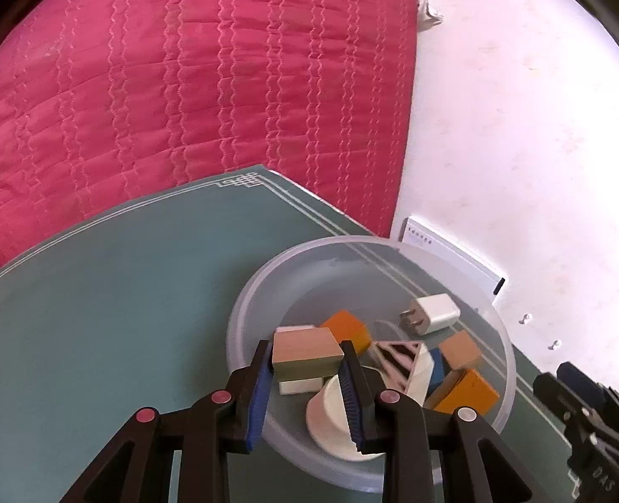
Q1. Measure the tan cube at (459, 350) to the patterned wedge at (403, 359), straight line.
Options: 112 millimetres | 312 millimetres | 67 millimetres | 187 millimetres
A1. 67 millimetres

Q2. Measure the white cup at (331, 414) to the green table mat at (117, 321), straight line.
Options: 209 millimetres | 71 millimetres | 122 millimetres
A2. 209 millimetres

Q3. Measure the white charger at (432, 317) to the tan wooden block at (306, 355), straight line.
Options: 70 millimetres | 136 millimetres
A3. 136 millimetres

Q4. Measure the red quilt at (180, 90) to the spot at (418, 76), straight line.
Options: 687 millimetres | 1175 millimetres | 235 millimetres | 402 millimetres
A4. 687 millimetres

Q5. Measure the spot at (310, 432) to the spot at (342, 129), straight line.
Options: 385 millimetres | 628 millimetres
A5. 628 millimetres

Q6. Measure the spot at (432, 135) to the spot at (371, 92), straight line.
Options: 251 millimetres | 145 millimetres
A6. 251 millimetres

